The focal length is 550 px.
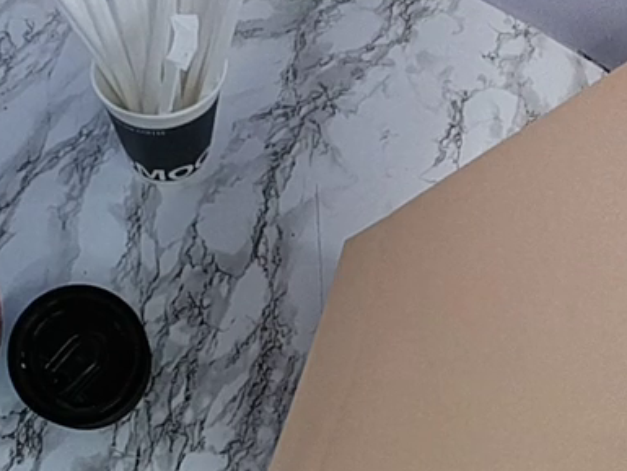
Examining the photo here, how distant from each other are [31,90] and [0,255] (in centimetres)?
16.0

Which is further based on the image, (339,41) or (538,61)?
(538,61)

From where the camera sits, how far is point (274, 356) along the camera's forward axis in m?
0.38

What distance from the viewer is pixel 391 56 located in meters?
0.51

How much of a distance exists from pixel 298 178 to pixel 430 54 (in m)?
0.21

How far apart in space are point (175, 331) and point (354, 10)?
367mm

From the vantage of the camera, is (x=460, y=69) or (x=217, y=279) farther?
(x=460, y=69)

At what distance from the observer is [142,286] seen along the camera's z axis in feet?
1.25

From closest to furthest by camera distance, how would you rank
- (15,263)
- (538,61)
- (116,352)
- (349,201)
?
(116,352)
(15,263)
(349,201)
(538,61)

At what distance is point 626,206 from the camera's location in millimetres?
162

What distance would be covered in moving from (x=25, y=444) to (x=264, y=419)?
0.549 feet

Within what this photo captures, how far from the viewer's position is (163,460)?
0.33 meters

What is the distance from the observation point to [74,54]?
45.8 centimetres

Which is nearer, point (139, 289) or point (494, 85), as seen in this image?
point (139, 289)

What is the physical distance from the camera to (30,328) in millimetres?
307

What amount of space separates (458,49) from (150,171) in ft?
1.11

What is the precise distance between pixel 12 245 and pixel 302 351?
0.23 meters

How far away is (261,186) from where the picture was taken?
1.410ft

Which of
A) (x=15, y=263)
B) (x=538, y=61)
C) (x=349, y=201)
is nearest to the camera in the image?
(x=15, y=263)

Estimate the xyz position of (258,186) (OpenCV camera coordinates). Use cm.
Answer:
(-4.3, -3.8, 42.9)

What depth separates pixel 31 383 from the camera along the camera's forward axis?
29.4cm

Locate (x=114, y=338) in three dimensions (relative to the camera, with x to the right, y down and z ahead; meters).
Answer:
(-0.124, 0.064, 0.325)

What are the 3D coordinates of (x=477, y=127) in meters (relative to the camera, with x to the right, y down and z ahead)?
(0.155, -0.100, 0.495)
